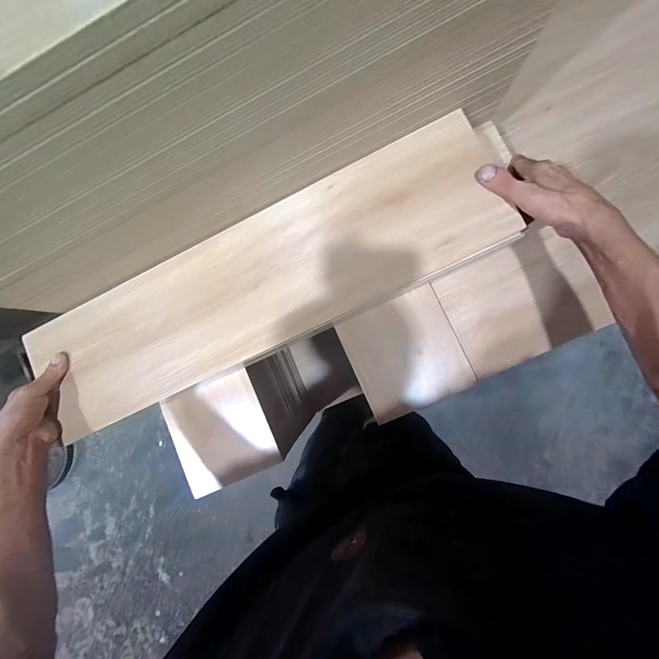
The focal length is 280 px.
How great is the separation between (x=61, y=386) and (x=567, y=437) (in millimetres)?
1690

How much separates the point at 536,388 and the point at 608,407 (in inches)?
9.24

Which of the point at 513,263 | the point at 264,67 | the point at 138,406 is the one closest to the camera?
the point at 264,67

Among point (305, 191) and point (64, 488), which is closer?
point (305, 191)

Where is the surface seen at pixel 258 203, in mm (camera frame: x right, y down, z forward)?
(-94, -168, 370)

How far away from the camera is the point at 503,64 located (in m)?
0.324

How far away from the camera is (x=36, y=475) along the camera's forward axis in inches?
13.56

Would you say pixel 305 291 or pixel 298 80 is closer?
pixel 298 80

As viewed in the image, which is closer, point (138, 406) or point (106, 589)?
point (138, 406)

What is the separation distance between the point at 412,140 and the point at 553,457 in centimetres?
148.9

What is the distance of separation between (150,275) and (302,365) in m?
0.518

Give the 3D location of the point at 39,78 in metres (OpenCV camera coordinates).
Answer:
(-0.176, -0.152, 0.169)

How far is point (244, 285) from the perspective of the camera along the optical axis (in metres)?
0.378

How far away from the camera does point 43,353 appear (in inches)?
16.42

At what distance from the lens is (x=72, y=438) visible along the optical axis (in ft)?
1.308

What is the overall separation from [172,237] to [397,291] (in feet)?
1.013

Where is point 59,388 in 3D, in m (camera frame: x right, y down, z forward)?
(-0.388, 0.085, 0.401)

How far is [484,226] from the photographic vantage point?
1.154 feet

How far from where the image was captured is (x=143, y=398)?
393mm

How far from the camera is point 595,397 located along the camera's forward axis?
1152 millimetres

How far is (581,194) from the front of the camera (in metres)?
0.301

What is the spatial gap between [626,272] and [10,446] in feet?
2.349

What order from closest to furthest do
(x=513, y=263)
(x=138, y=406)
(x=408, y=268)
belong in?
(x=408, y=268) < (x=138, y=406) < (x=513, y=263)
